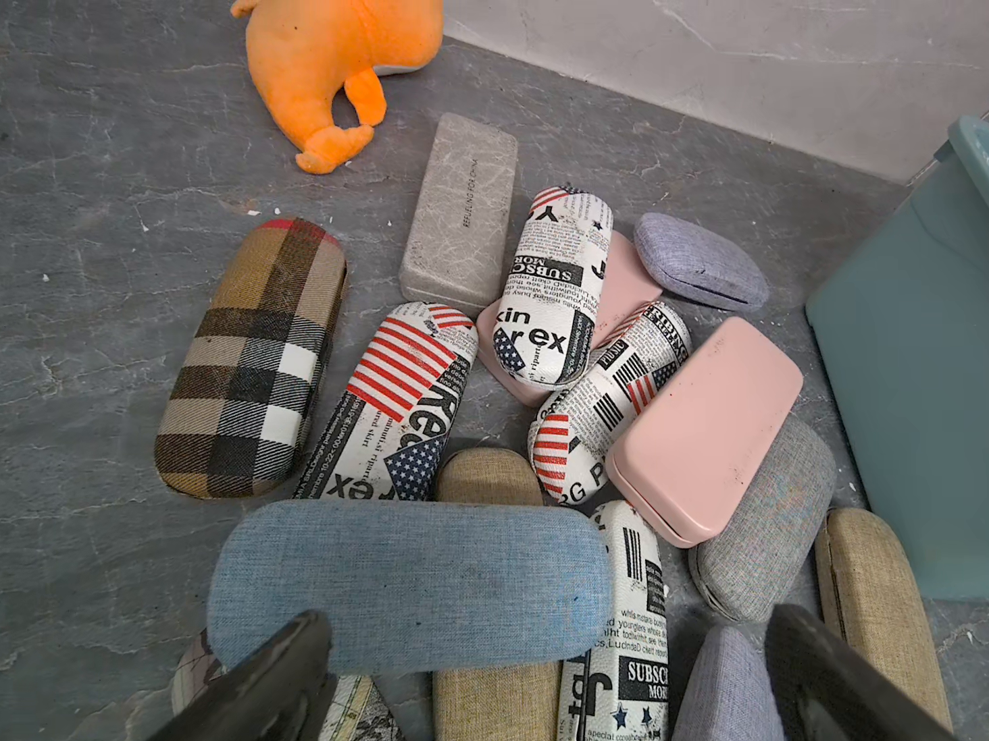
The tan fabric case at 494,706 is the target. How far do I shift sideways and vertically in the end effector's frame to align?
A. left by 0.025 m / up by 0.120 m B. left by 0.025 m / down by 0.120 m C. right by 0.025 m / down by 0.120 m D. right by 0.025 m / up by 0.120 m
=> B. left by 0.025 m / down by 0.120 m
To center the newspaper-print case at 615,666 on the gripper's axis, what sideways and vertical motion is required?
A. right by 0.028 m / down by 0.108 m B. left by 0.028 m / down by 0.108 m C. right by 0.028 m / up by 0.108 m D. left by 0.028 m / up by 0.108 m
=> A. right by 0.028 m / down by 0.108 m
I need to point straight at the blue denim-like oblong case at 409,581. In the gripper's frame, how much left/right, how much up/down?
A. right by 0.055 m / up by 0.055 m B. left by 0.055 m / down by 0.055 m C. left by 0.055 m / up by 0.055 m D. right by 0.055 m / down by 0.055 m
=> B. left by 0.055 m / down by 0.055 m
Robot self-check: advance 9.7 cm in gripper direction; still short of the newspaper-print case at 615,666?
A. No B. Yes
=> A. No
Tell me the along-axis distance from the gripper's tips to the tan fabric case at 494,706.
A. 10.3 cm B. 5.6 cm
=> B. 5.6 cm
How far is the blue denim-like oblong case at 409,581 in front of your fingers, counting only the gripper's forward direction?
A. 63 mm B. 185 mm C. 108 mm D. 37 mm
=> A. 63 mm
